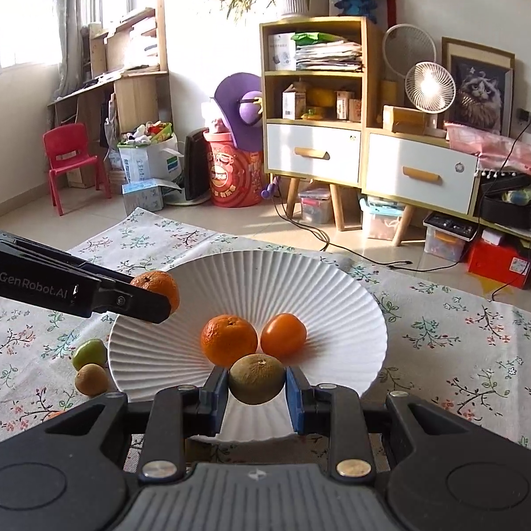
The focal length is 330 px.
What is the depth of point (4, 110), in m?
1.50
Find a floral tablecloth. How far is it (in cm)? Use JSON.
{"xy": [502, 350], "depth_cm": 24.1}
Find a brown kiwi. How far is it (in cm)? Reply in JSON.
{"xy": [257, 379], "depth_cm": 12.9}
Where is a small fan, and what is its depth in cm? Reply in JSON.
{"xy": [430, 87], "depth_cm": 80.9}
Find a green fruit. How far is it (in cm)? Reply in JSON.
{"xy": [89, 353], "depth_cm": 24.9}
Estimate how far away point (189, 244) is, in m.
0.44
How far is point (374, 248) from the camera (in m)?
1.09
